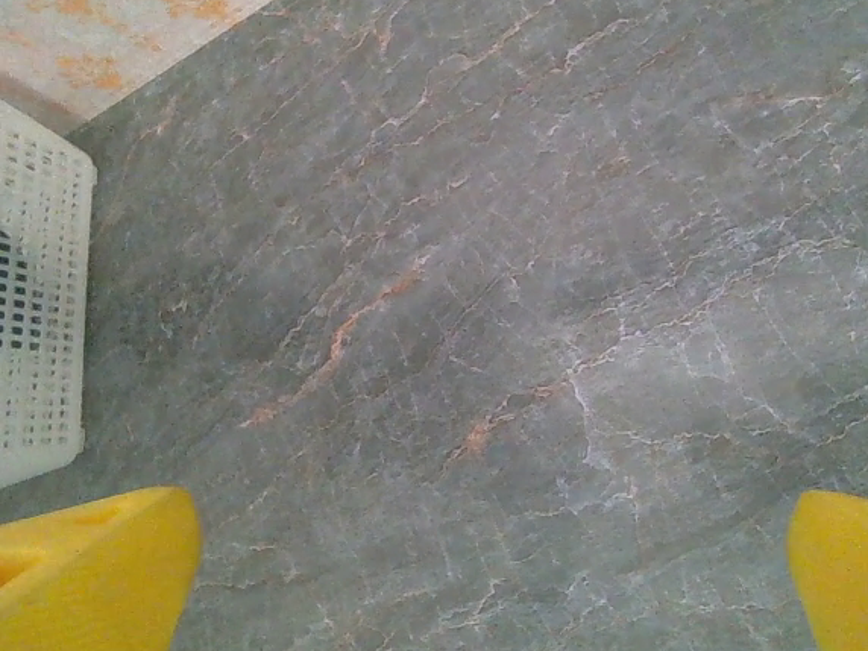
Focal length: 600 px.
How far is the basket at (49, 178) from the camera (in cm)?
49.8
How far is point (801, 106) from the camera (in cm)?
25.6
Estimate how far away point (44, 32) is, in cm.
45.6
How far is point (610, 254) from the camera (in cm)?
28.9
